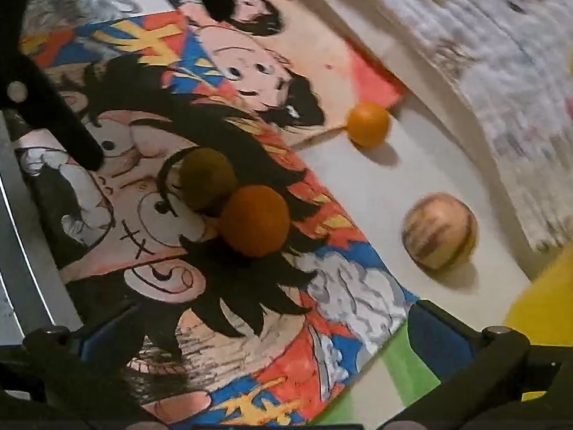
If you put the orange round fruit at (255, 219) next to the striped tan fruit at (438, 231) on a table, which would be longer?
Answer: the striped tan fruit
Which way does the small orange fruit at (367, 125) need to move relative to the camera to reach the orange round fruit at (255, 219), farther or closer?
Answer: closer
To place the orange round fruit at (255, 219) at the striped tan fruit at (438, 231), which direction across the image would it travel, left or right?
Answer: right
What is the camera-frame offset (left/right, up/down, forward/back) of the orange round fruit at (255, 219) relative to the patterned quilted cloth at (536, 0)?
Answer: left: 195 millimetres, down: 151 millimetres, back: 51 millimetres
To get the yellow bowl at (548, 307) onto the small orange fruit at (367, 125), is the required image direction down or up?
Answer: up
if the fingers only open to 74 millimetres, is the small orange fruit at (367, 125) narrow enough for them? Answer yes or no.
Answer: yes
